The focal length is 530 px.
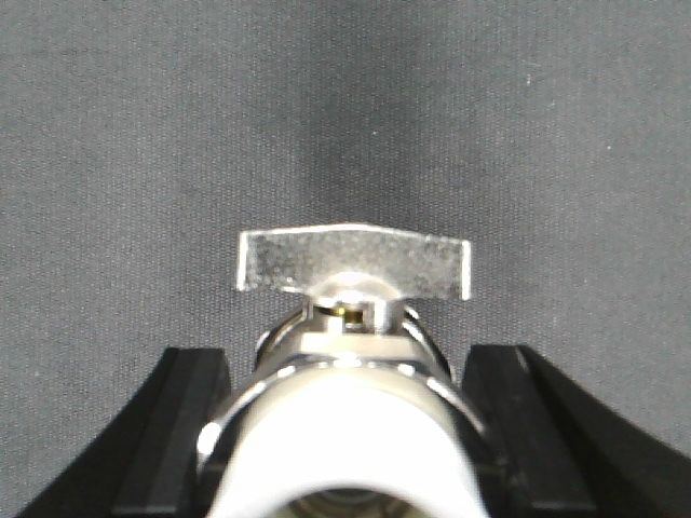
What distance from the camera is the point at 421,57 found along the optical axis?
0.24 meters

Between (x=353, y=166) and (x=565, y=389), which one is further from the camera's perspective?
(x=353, y=166)

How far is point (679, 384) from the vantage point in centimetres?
23.8

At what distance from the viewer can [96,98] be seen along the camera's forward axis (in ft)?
0.80

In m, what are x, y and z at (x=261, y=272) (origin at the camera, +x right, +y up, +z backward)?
(-0.018, -0.007, -0.116)

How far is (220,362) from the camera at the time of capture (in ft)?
0.35

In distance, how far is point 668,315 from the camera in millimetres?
238

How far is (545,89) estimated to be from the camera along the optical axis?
0.24 m

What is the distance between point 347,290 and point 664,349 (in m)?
0.19

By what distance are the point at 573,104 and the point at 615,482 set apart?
20.4 centimetres

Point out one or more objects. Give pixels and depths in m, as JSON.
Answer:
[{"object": "shiny valve", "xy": [346, 433], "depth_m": 0.079}]

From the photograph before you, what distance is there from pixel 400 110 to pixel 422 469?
191 millimetres

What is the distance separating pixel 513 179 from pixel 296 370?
0.18 metres

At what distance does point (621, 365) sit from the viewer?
23.8 centimetres

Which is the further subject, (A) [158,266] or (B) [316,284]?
(A) [158,266]

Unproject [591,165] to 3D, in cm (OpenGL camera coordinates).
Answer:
(11.0, 3.4, -23.9)

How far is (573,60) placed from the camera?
0.24m

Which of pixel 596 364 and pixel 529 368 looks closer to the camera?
pixel 529 368
